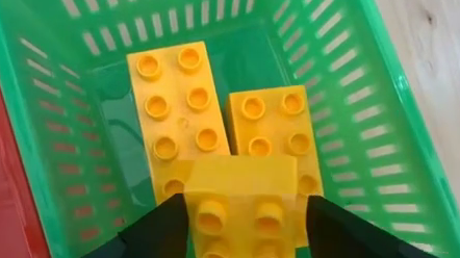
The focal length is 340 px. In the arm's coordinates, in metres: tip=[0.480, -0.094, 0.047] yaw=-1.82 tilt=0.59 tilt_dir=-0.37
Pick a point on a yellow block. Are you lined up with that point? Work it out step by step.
Yellow block: pixel (239, 187)
Spot straight below the gripper: (249, 209)
Offset right in the picture: about -0.005 m
Offset up in the picture: about 0.005 m
Picture right, in the arm's axes = (cos(yaw), sin(yaw)) = (cos(-1.82), sin(-1.82)) = (-0.247, -0.969)
Picture up, in the arm's axes = (-sin(yaw), cos(yaw)) = (0.969, -0.247)
Move = offset right * picture right + offset up * picture up = -0.005 * (-0.247, -0.969) + 0.005 * (0.969, -0.247) = (0.006, 0.004) m
Target = tip + move = (0.480, -0.094) + (0.006, 0.004) = (0.486, -0.090) m
Length of the move = sqrt(0.006^2 + 0.004^2) = 0.007 m
Lined up (within 0.02 m)? 0.007 < 0.02, so yes
